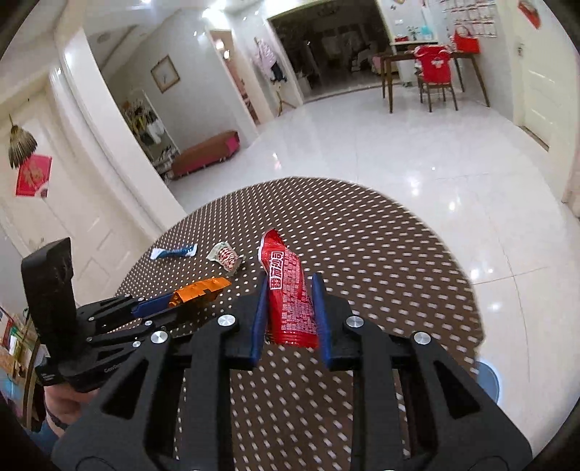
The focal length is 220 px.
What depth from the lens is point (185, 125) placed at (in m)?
3.158

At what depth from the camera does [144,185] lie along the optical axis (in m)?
1.556

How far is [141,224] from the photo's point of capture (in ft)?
5.223

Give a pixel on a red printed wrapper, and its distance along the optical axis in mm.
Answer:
(288, 294), 112 mm

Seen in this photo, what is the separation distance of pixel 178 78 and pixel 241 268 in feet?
11.993

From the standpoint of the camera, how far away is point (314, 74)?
14.576 ft

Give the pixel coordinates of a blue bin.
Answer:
(488, 380)

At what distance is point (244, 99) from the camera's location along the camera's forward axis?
3.627 m

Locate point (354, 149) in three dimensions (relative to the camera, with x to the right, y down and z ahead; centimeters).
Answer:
(58.3, -69.2, 194.0)

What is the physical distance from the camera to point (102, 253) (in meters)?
1.378

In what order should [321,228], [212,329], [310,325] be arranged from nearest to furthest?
[212,329] → [310,325] → [321,228]

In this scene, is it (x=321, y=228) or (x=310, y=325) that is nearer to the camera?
(x=310, y=325)

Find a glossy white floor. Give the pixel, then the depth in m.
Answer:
(363,145), 1.945 m

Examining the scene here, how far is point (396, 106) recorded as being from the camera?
2458 mm

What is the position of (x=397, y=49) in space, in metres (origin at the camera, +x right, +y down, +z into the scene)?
(1.905, -3.143, 2.774)

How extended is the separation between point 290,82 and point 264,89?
0.539m

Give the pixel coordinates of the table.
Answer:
[381, 275]

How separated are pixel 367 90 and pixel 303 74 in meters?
1.637

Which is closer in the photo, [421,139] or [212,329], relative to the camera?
[212,329]

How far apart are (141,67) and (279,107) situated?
282.7 centimetres

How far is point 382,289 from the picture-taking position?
17.4 cm
